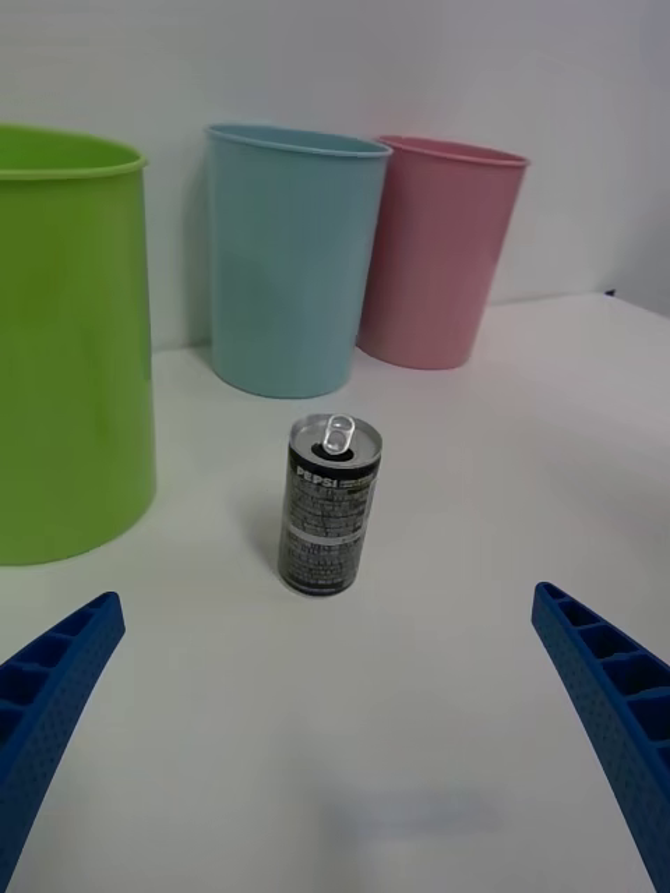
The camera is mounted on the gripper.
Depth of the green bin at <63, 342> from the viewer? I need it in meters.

About 0.268 m.

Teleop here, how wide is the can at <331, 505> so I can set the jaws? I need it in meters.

About 0.050 m.

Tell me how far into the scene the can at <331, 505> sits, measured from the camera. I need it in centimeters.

About 29.9 cm.

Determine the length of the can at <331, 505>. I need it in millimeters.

About 112 mm.

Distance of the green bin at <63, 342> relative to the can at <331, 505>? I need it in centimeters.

About 15.9 cm.

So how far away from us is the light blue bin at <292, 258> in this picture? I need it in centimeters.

About 46.3 cm.

